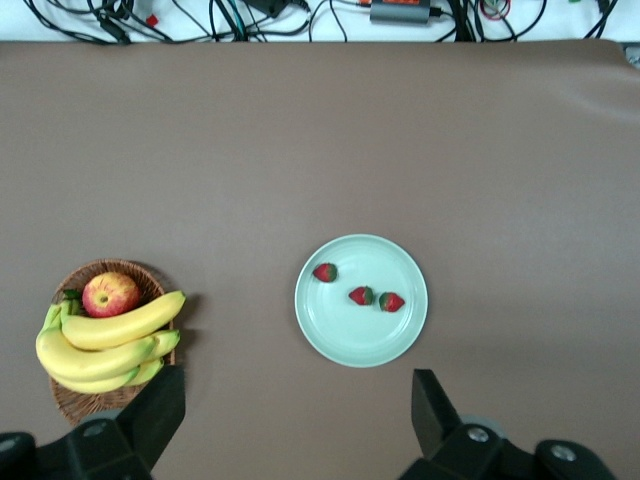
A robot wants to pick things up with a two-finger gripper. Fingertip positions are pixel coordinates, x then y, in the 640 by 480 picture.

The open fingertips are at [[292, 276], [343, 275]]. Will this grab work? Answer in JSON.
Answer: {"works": true}

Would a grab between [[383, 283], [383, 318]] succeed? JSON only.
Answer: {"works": true}

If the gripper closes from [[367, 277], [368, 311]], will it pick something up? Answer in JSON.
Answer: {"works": true}

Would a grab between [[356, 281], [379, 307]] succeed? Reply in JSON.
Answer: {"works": false, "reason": "blocked"}

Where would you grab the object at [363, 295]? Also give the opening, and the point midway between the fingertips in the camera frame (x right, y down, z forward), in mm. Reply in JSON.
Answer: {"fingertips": [[360, 309], [363, 278]], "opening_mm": 48, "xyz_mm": [60, 76, 601]}

